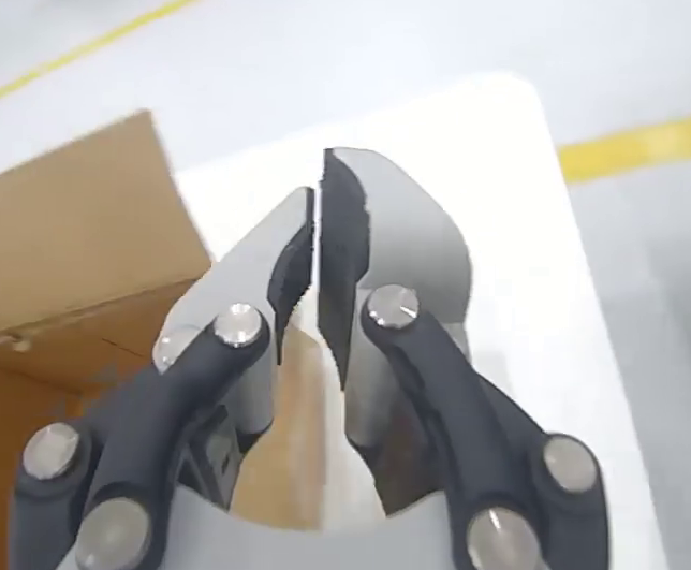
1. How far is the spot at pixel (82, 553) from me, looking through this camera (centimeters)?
5.9 cm
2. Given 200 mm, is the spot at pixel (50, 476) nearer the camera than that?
Yes
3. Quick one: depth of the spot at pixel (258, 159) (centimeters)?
62.1 cm
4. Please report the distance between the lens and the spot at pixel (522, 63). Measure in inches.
49.9 in
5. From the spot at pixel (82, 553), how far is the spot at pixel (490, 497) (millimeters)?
47 mm
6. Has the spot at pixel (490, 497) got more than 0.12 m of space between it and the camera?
No
